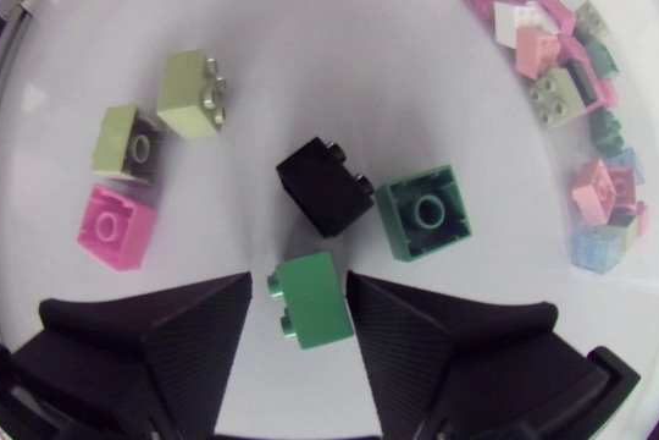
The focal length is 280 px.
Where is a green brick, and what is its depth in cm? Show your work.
Location: (304, 282)
Opposite edges: (286, 309), (341, 292)
Size in pixels = √((341 − 286)² + (309 − 292)²) = 58 px
Actual size ≈ 1.9 cm
Distance = focal length × actual size ÷ size in pixels = 280 × 1.9 ÷ 58 = 9.2 cm
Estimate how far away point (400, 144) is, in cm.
12.8
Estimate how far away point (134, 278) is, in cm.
12.0
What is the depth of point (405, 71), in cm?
13.3
